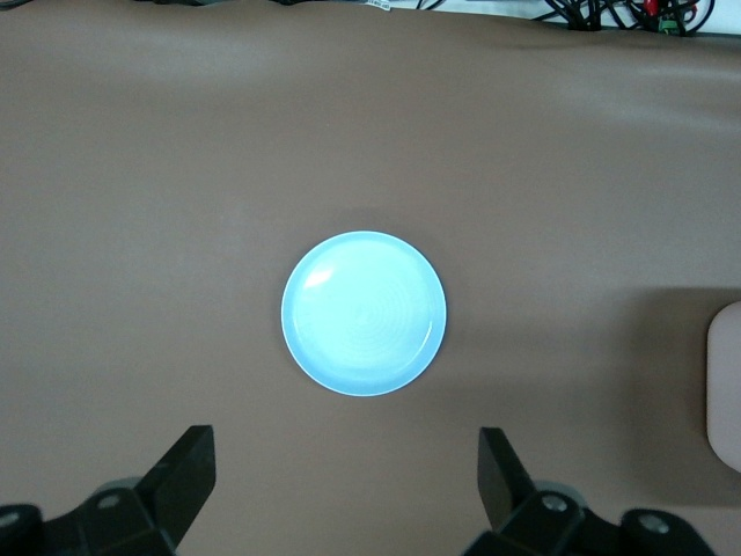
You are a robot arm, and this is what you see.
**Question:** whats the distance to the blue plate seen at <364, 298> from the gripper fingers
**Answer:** 35.8cm.

